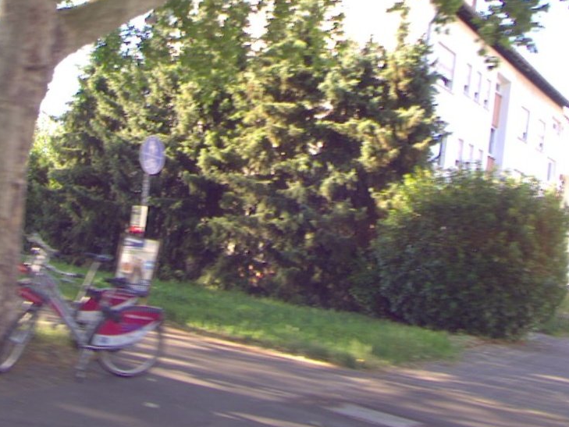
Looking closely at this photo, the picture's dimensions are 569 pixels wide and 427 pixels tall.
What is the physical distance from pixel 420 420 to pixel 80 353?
343 centimetres

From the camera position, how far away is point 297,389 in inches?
326

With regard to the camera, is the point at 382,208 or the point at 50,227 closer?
the point at 382,208

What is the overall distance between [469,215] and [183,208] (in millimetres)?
8998

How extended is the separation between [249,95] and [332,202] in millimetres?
4168

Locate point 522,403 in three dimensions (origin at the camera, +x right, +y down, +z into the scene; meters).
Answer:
(2.93, 2.28, 9.95)

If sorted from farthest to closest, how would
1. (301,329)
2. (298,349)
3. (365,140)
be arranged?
(365,140) → (301,329) → (298,349)

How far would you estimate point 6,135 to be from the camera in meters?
7.13

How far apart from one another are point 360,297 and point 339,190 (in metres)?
2.98

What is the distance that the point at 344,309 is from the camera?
20633mm

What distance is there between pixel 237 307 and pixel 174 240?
22.6 feet

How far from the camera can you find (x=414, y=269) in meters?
18.7

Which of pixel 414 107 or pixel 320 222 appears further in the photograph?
pixel 414 107

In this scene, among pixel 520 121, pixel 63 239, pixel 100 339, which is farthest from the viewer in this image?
pixel 520 121

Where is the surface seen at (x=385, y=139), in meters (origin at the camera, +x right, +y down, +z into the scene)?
(2.59, -1.86, 20.82)

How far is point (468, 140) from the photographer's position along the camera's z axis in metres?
30.9

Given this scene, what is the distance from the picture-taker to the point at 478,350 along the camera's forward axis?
1548cm

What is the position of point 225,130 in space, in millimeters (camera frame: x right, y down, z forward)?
(-1877, -2508, 24343)

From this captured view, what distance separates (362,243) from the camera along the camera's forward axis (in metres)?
21.1

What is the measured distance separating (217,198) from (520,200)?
386 inches

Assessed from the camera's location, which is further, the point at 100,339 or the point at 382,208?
the point at 382,208

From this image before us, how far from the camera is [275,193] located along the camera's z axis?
2189cm

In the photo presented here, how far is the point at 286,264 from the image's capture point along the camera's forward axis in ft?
71.1
